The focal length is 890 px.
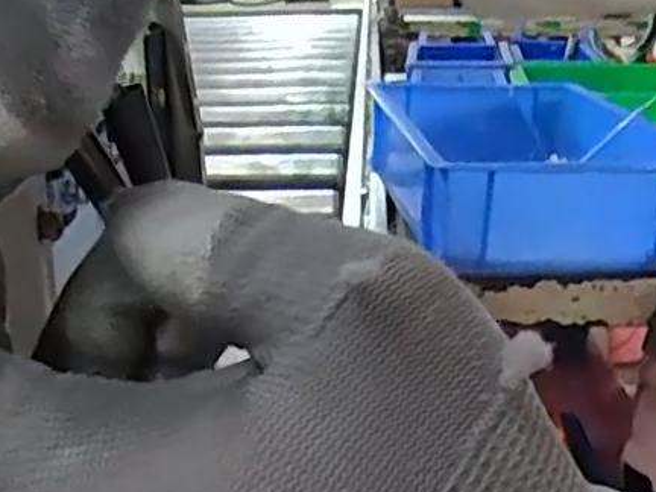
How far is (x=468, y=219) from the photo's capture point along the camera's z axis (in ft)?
1.94

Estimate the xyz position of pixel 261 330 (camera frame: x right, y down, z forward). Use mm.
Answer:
(-10, 13, 138)

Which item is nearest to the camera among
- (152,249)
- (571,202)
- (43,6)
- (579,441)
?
(43,6)

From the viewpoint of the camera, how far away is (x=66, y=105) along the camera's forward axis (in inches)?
5.43

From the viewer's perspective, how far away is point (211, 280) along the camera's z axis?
14.3 cm

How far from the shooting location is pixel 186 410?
132 millimetres

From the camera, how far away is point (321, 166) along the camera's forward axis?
1040 mm

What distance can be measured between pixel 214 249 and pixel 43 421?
0.121ft

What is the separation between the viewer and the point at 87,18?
132mm

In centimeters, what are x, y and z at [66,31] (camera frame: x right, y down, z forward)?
(-3.9, -3.2, 13.2)

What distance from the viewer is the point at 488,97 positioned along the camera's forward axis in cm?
84.8

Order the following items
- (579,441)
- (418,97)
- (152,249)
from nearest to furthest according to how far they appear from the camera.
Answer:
(152,249) < (418,97) < (579,441)

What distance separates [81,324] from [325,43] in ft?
6.96

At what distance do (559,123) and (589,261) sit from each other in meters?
0.26

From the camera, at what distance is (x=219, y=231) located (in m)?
0.14

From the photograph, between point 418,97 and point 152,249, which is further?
point 418,97

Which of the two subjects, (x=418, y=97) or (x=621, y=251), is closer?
(x=621, y=251)

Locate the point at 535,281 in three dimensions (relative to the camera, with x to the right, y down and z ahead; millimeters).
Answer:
(145, 25, 622)

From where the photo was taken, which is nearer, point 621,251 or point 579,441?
point 621,251

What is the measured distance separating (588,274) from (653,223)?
2.18 inches

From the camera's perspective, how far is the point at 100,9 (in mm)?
132

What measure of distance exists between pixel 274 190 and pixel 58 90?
79.2 cm
